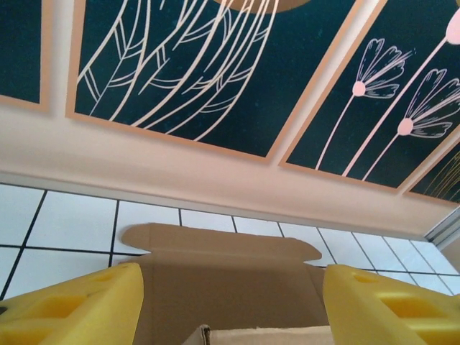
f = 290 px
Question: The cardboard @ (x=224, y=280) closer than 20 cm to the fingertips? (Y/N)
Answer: N

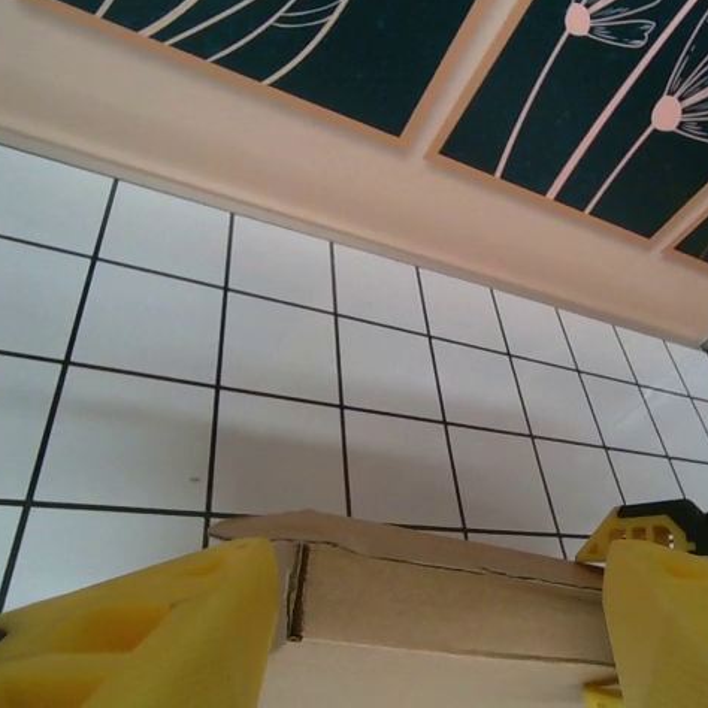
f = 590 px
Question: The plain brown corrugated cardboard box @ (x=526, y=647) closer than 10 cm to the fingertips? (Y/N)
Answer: N

